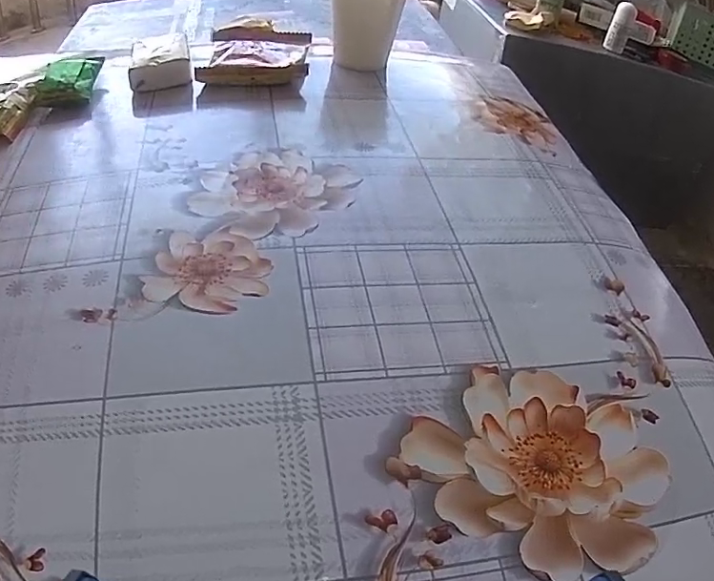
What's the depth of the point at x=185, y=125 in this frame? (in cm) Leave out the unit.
43.1
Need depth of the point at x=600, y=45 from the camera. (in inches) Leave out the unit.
37.9
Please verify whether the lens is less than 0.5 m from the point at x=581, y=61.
no
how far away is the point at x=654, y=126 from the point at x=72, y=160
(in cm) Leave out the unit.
106.3
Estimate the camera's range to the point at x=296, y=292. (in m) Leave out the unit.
0.310
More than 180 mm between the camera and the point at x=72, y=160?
yes
